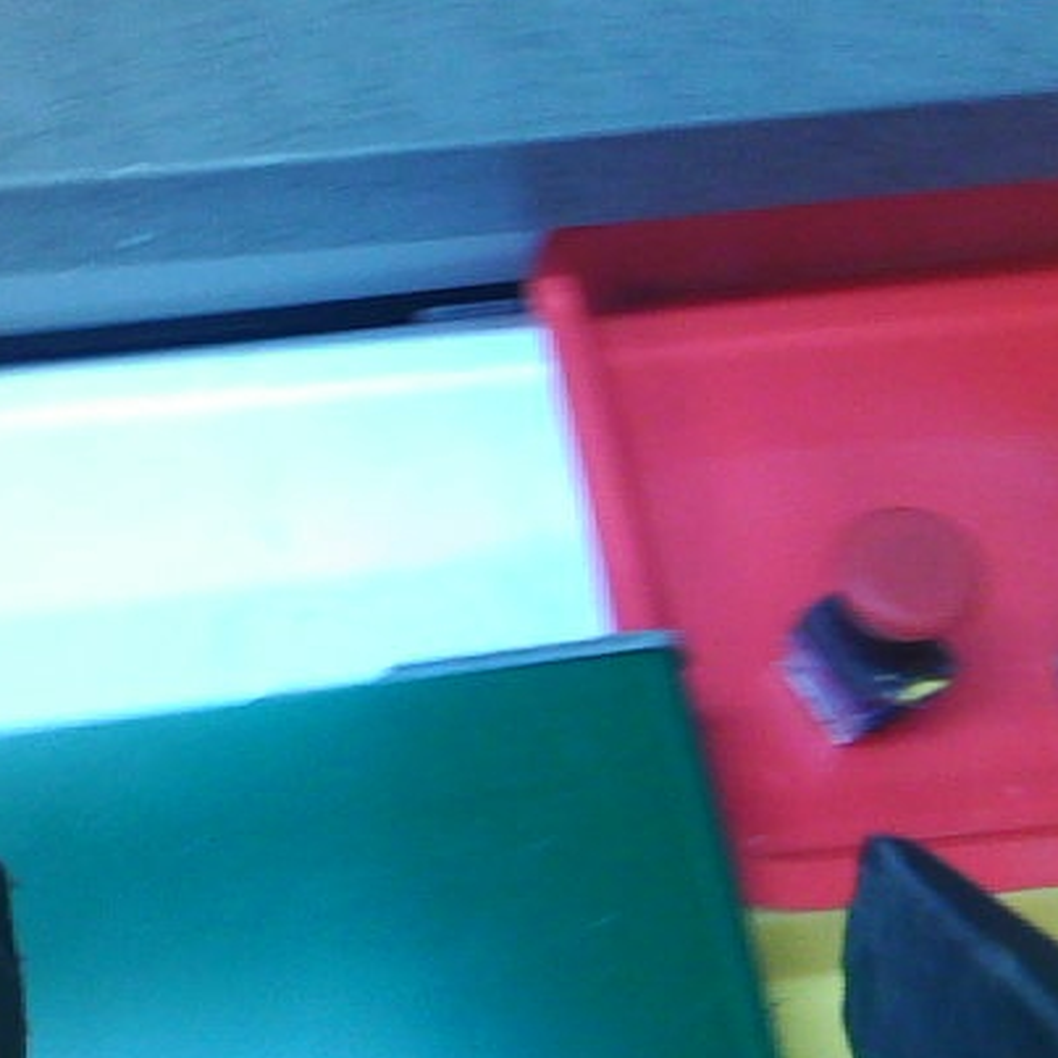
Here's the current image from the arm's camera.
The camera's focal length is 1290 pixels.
<question>Does the width of the red button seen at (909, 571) fall short of 3 in?
[a] No [b] Yes</question>
<answer>b</answer>
<question>Using the red button as the origin, is the red tray seen at (1038, 360) up or down along the image's vertical axis?
[a] up [b] down</question>
<answer>a</answer>
<question>Should the red tray seen at (1038, 360) go left or right if it is to be horizontally centred in this photo?
[a] right [b] left</question>
<answer>b</answer>
